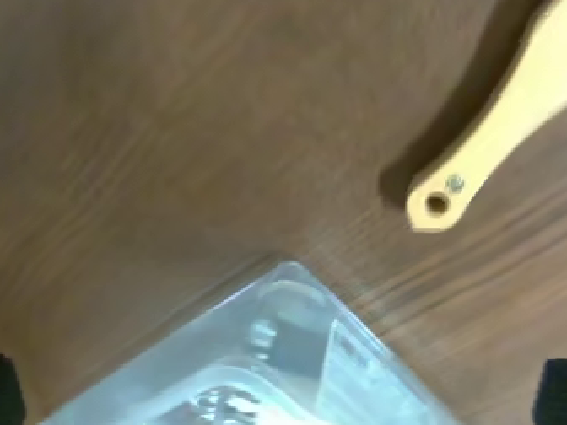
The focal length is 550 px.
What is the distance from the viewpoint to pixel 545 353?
293mm

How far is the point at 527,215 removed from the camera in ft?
0.843

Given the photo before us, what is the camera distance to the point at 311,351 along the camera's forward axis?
25.0 centimetres

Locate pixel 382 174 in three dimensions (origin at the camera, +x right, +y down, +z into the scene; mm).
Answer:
(48, -19, 266)

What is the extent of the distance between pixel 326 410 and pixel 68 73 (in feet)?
0.689

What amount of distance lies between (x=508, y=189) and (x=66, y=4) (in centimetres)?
23.1

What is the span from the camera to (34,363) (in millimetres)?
415

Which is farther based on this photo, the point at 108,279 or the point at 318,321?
the point at 108,279

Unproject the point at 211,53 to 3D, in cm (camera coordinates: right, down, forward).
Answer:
(-3.4, -7.6, 25.8)

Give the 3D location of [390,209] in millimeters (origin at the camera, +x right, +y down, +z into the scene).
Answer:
(53, -2, 275)

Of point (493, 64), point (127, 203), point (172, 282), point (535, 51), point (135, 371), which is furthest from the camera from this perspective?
point (135, 371)

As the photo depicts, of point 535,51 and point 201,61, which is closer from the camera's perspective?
point 535,51

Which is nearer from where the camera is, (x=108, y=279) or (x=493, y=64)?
(x=493, y=64)

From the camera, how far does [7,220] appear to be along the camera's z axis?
34.9 centimetres

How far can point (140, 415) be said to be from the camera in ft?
0.796

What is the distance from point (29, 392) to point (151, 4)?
1.092ft

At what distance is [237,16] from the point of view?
24.6 centimetres

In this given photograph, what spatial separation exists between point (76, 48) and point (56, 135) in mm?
56

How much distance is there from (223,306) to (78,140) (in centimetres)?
12.8

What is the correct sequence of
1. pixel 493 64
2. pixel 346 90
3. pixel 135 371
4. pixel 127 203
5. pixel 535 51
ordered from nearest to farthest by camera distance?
pixel 535 51, pixel 493 64, pixel 346 90, pixel 127 203, pixel 135 371

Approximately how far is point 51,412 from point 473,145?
15.19 inches

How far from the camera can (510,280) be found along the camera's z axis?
27.7 cm

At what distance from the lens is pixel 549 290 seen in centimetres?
27.4
